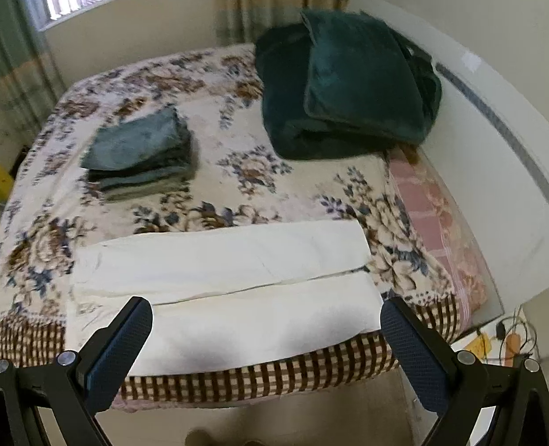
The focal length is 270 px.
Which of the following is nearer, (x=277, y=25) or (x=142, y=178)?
(x=142, y=178)

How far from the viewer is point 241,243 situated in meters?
0.70

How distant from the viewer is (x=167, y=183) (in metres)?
0.75

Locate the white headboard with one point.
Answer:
(526,168)

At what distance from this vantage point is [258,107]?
1.03m

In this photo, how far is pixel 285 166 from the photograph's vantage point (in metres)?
0.86

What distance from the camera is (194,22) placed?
138.6 centimetres

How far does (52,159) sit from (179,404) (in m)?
1.11

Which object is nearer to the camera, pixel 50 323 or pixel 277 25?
pixel 50 323

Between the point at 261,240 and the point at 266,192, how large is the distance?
164 mm

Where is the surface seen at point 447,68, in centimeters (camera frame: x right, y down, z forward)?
(68.5, -59.9, 77.6)

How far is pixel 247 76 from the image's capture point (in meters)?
1.17

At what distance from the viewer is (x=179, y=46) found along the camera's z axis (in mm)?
1516

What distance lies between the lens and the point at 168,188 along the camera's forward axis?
2.597 ft

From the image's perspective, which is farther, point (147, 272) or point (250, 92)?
point (250, 92)

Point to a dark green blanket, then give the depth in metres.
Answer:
(348,83), 0.679 metres

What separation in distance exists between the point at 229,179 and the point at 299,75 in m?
0.41

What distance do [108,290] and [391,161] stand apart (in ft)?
3.29

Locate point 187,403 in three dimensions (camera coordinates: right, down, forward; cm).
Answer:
(-19.2, 41.1, 49.2)
